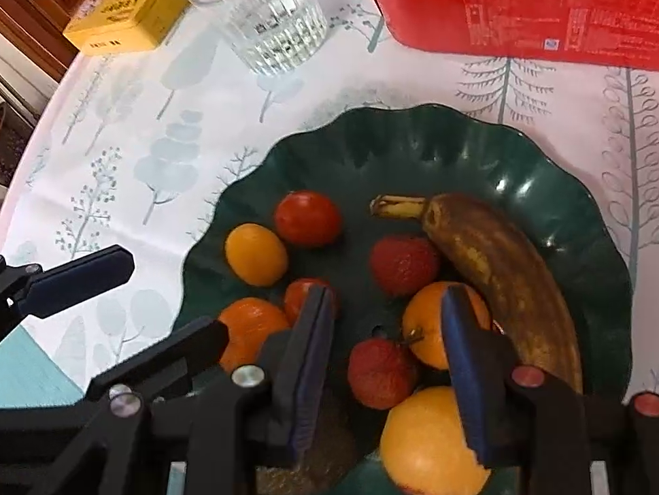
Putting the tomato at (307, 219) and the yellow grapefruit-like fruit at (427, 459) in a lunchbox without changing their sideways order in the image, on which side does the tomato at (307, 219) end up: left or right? Left
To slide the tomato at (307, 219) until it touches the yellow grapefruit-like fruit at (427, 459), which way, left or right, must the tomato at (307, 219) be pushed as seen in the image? Right
